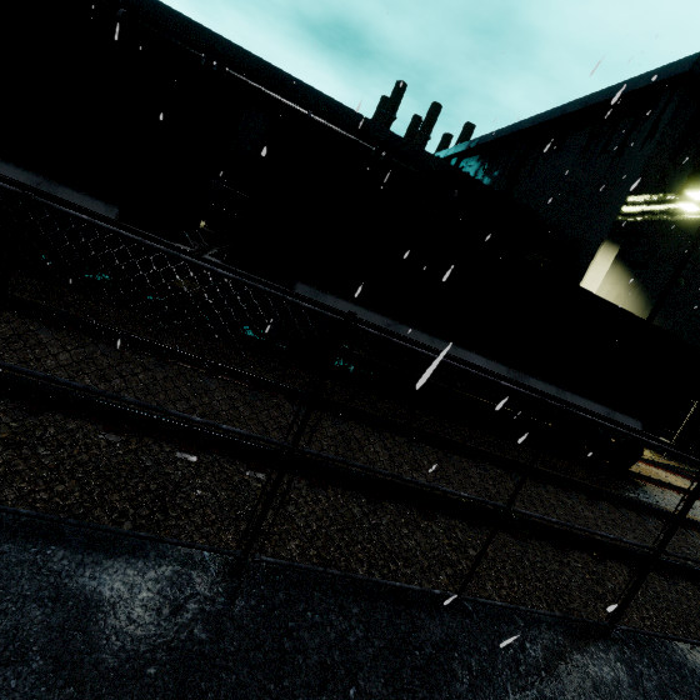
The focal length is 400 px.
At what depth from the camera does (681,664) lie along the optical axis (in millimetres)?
4764

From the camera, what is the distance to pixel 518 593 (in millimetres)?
4497

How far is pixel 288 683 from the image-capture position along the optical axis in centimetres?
284

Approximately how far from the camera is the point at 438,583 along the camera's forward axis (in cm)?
409

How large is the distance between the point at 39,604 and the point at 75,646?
1.17ft

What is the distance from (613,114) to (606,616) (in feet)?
80.4

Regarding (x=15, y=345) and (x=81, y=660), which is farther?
(x=15, y=345)

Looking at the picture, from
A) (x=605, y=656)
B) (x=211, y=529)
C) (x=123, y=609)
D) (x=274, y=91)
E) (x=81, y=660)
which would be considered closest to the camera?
(x=81, y=660)

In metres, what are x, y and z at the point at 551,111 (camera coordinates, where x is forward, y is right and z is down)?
(23.44, 11.97, -14.19)

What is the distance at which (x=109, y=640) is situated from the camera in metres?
2.40

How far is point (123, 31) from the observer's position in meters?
18.7

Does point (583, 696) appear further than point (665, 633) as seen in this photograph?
No

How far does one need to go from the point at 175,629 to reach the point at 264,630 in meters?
0.68

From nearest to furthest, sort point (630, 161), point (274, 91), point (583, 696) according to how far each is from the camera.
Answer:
point (583, 696), point (630, 161), point (274, 91)

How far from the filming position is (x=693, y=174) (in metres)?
18.4

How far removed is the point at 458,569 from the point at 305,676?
6.76 ft

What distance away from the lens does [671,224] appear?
19.1m

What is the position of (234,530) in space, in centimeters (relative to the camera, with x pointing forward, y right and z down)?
(351, -101, 155)

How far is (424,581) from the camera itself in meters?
4.02

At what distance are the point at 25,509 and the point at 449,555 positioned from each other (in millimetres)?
3930

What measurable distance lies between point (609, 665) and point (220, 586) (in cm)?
405

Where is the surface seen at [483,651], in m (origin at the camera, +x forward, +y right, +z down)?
(3.73, 1.17, 2.67)

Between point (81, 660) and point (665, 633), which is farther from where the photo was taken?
point (665, 633)
